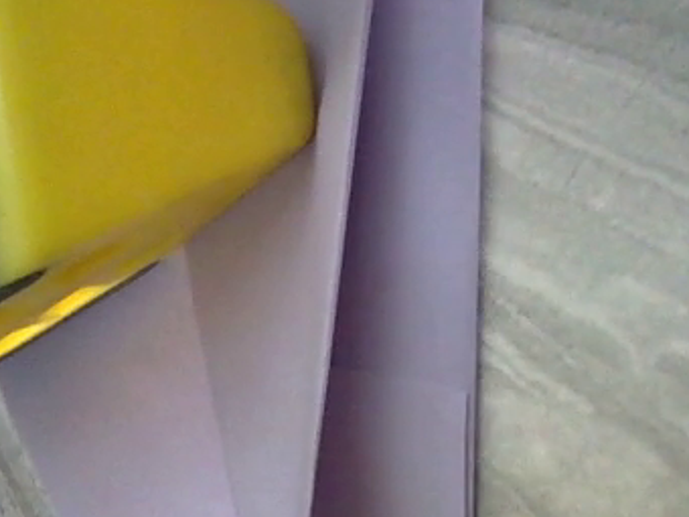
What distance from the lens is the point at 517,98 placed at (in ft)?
0.26

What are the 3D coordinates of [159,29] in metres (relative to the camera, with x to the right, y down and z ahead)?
(-0.018, -0.022, 0.076)

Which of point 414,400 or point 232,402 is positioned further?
point 232,402

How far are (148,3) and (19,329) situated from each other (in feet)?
0.14

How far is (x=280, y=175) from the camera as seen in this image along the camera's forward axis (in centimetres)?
9.8

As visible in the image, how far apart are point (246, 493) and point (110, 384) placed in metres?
0.04

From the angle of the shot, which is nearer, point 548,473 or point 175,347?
point 548,473

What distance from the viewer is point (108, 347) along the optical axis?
0.417 feet

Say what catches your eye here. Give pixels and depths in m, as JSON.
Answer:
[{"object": "paper", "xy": [298, 219], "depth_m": 0.096}]

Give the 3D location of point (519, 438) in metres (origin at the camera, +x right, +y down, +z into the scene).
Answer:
(0.018, 0.018, 0.081)

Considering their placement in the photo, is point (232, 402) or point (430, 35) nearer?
point (430, 35)

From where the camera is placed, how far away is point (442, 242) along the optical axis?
3.37 inches

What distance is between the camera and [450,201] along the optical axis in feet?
0.28

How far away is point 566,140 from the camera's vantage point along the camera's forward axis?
0.08 metres

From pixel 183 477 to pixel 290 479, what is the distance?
2.6 centimetres

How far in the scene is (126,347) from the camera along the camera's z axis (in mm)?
124

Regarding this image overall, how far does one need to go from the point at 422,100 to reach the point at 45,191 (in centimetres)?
4.0

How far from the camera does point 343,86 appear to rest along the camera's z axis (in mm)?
90
